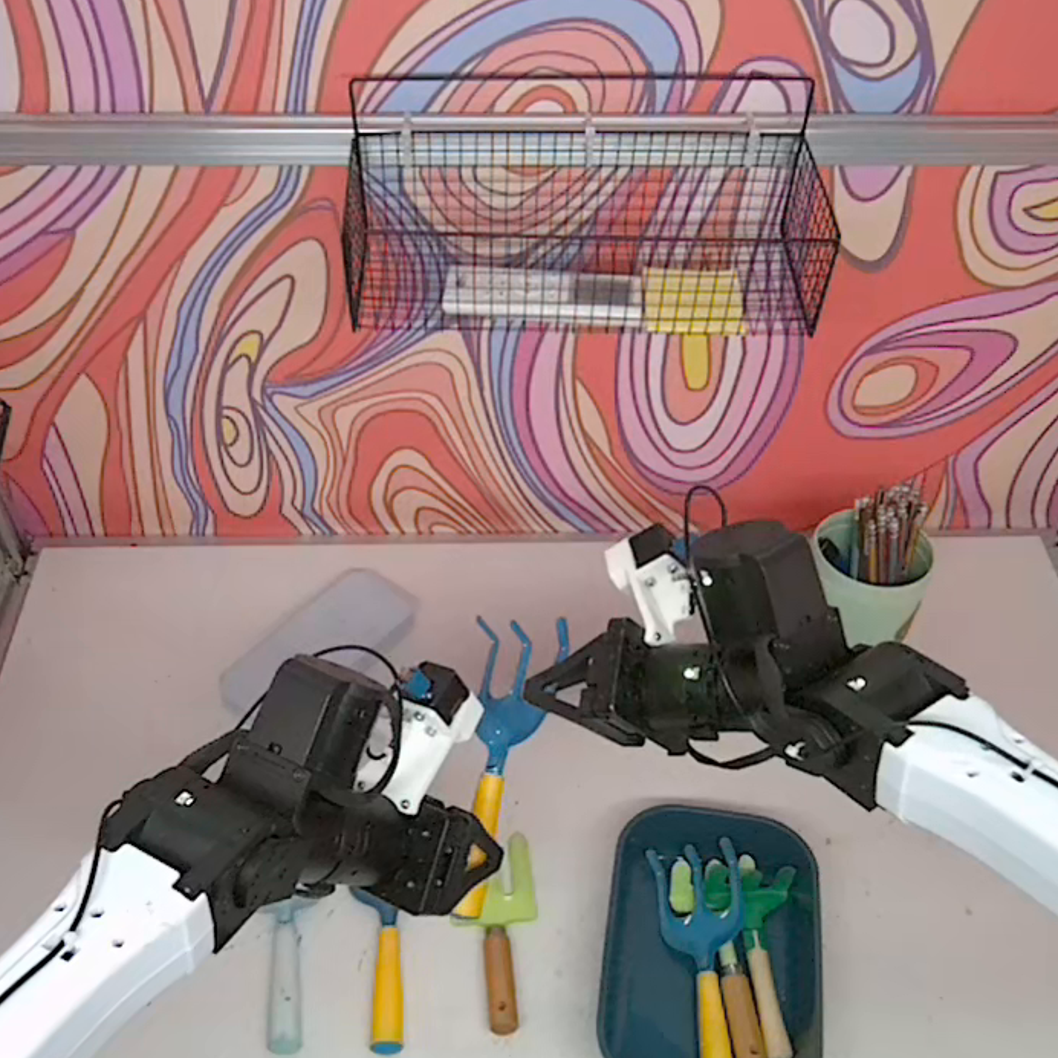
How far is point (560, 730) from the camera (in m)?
0.762
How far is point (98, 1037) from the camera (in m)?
0.488
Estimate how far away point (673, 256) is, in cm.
102.6
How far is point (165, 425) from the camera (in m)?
1.155
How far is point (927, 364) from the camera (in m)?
1.114
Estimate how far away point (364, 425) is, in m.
1.159
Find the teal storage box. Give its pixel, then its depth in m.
(649, 1038), 0.870 m
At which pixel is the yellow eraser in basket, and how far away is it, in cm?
(713, 291), 92.7 cm
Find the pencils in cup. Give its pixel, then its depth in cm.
(889, 522), 99.5 cm
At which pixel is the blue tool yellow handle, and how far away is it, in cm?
(702, 933), 92.6 cm
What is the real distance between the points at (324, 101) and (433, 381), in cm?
28.2
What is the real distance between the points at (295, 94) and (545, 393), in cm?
36.2
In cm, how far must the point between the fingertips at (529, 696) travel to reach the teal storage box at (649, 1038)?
29.7
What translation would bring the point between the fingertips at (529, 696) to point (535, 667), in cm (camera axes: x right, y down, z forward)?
0.4, -2.0, 0.5
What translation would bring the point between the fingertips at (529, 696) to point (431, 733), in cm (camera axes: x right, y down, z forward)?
-6.4, 2.0, -7.9
